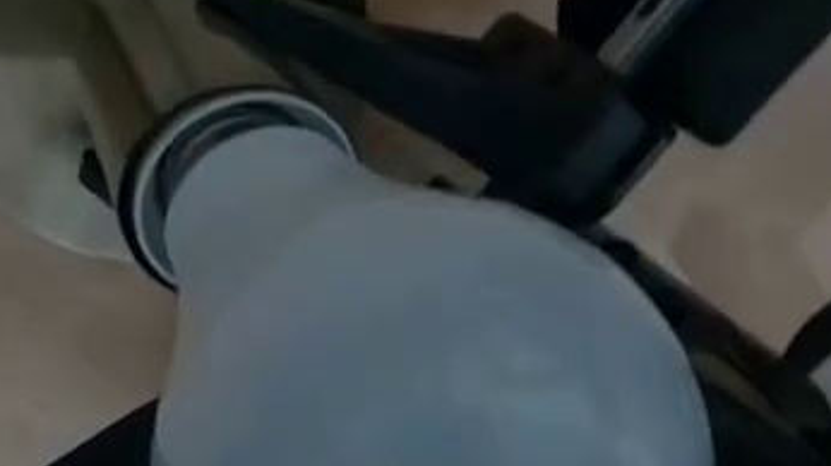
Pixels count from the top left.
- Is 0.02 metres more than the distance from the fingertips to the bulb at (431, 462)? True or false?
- false
